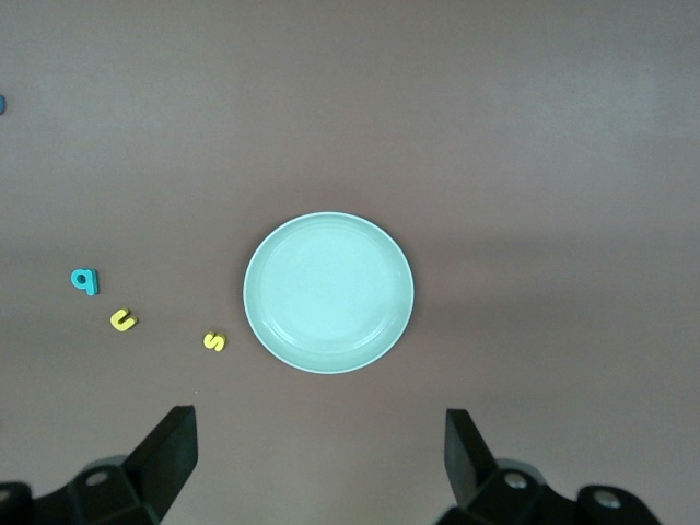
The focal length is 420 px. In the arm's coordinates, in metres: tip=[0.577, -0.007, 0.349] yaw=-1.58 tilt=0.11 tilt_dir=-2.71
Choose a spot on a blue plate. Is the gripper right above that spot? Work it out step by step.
Blue plate: at (329, 281)
Going straight down, the gripper lands at: (326, 252)
Gap right in the picture ≈ 0.003 m
Gap up in the picture ≈ -0.036 m
Picture right, in the arm's axes = (cos(yaw), sin(yaw)) = (cos(-1.58), sin(-1.58)) = (-0.009, -1.000)
Picture up, in the arm's axes = (-sin(yaw), cos(yaw)) = (1.000, -0.009)
Move = gap right × picture right + gap up × picture up = 0.003 × (-0.009, -1.000) + (-0.036) × (1.000, -0.009) = (-0.036, -0.003) m
Target = tip + move = (0.577, -0.007) + (-0.036, -0.003) = (0.541, -0.010) m
Distance to move = √((-0.036)² + (-0.003)²) = 0.036 m
Lined up (within 0.02 m)? 0.036 ≥ 0.02, so no
